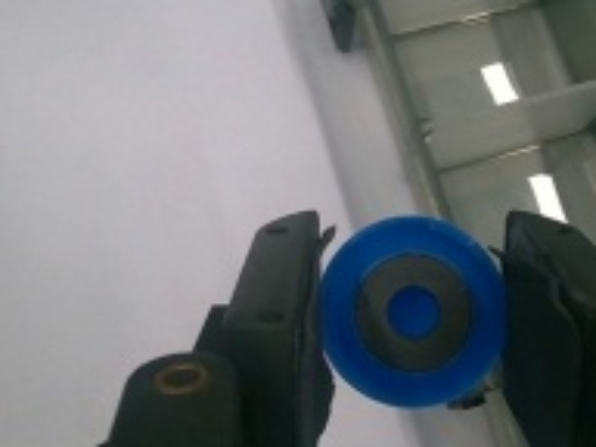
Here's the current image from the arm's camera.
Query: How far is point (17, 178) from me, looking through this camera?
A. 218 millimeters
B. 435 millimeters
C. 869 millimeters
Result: A
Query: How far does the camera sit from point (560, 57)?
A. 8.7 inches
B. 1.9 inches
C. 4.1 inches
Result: A
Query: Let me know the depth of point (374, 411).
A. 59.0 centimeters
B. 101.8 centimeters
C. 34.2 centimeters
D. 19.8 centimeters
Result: D
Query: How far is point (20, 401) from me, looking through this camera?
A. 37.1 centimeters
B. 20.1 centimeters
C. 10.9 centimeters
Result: B
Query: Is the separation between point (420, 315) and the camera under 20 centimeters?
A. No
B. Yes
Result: B
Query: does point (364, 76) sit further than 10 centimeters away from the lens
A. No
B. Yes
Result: B
